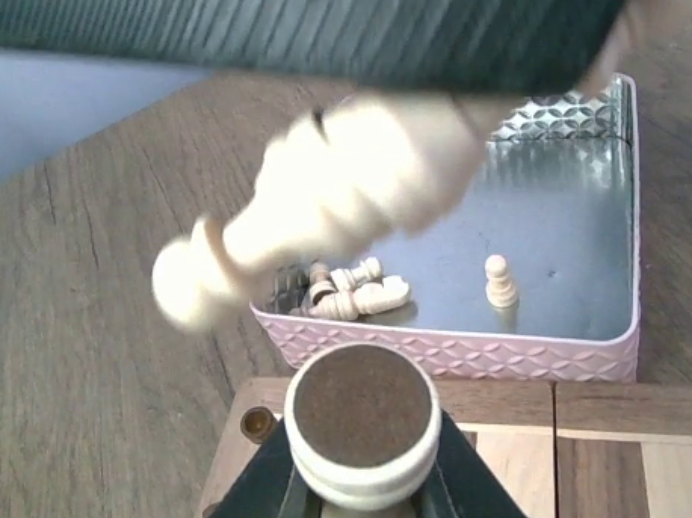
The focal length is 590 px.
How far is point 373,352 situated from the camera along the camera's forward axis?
7.3 centimetres

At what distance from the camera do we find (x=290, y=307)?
315 mm

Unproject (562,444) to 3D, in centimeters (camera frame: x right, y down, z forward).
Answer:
(8.1, 6.9, 22.1)

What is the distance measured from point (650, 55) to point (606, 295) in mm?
207

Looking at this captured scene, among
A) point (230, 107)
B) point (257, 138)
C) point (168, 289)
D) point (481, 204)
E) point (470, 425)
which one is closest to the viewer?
point (168, 289)

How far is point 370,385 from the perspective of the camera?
69 millimetres

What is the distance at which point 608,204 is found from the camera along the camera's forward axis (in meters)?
0.314

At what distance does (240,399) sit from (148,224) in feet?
0.658

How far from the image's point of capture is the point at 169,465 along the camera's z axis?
0.977ft

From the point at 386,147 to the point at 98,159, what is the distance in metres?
0.520

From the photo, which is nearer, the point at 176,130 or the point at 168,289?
the point at 168,289

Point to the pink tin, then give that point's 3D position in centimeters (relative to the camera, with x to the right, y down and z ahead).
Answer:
(479, 354), at (5.5, 3.9, 24.4)

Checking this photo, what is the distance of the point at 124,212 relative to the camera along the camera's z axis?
45.1 cm

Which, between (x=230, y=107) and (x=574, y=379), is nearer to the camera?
(x=574, y=379)

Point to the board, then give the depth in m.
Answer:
[661,487], 0.203 m

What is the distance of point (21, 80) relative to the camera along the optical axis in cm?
56.0

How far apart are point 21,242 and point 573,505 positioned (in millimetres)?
437

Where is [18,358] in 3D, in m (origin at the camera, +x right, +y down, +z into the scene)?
(-0.209, 0.064, 0.382)

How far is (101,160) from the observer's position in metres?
0.513
